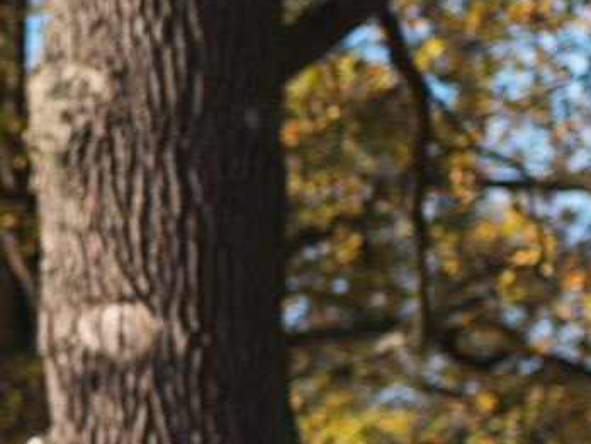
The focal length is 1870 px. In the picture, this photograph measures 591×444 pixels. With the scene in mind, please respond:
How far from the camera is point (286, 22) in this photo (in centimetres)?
564

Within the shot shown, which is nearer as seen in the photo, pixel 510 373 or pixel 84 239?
pixel 84 239

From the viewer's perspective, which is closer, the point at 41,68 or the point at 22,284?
the point at 41,68

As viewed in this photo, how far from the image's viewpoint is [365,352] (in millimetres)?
9804

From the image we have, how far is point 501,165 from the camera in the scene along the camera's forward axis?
32.1 ft

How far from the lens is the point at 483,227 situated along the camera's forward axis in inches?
393

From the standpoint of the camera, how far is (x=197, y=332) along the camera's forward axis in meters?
4.49

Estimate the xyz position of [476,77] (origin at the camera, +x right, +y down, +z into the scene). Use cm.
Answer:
(84, -71, 965)

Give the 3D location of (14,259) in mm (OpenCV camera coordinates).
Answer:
(-1254, 171, 8483)

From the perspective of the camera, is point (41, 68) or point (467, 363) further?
point (467, 363)

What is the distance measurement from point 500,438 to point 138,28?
6126 millimetres

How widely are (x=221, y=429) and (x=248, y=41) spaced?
0.95 m

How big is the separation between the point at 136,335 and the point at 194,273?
8.0 inches

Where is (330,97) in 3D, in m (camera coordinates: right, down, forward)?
(0.15, -0.61, 9.47)

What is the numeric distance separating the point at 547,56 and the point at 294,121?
4.36ft

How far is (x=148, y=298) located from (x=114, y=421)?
30 cm

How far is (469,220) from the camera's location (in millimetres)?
9925

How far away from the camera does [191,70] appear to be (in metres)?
4.57

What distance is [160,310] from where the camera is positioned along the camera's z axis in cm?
447

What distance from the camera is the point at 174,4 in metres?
4.58

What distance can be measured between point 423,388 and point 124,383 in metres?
5.68
